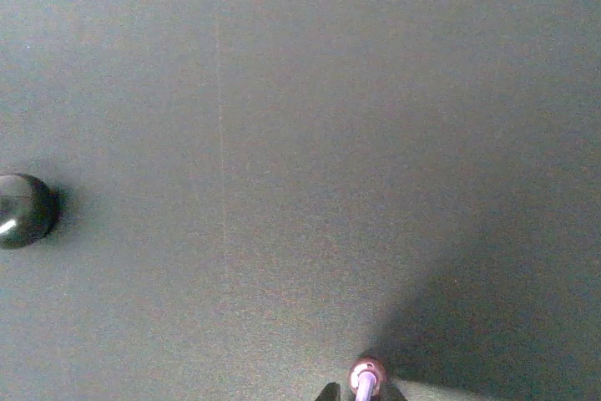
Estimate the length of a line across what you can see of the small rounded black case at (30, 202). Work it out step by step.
True span ≈ 3.5 cm
Edges: (30, 175), (30, 243)
Apparent span = 243 − 175 = 68 px
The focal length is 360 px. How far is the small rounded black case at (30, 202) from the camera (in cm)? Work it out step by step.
Depth = focal length × true span ÷ apparent span = 360 × 3.5 ÷ 68 = 18.5 cm
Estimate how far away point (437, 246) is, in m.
0.121
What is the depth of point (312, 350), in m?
0.130
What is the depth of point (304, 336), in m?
0.132
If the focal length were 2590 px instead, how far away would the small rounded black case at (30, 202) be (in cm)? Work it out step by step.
Depth = focal length × true span ÷ apparent span = 2590 × 3.5 ÷ 68 = 133.3 cm
